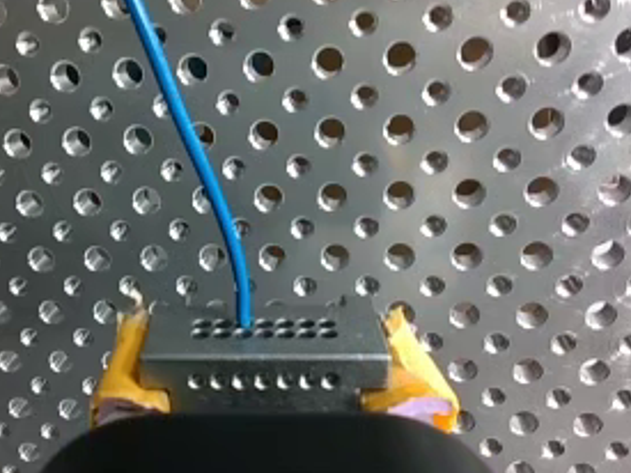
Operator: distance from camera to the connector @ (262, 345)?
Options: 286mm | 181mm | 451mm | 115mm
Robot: 115mm
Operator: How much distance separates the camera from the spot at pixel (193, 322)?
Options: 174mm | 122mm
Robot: 122mm
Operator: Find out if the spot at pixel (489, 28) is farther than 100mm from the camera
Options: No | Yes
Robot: Yes
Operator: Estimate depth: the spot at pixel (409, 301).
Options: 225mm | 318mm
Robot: 225mm
